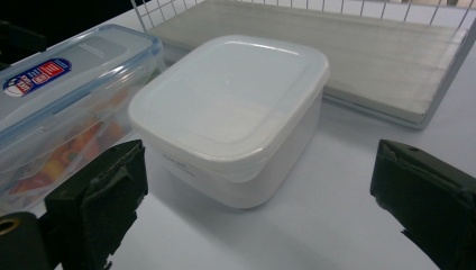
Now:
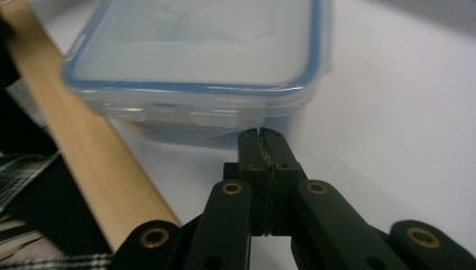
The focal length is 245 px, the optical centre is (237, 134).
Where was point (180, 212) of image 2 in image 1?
out of view
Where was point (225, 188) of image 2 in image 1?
on the gripper
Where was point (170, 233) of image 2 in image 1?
on the gripper
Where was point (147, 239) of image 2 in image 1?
on the gripper
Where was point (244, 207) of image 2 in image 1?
on the gripper
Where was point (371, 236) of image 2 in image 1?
on the gripper
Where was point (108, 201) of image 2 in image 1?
out of view
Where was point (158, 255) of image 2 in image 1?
on the gripper
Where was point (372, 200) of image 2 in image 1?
out of view
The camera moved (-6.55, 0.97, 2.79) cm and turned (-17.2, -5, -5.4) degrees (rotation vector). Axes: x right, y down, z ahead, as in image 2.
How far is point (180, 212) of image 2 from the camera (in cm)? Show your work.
Match in image 1: out of view, so can't triangulate
Depth: about 14.9 cm
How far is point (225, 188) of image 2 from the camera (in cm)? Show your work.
Match in image 1: it moves with the camera, so can't triangulate
Depth: about 7.3 cm
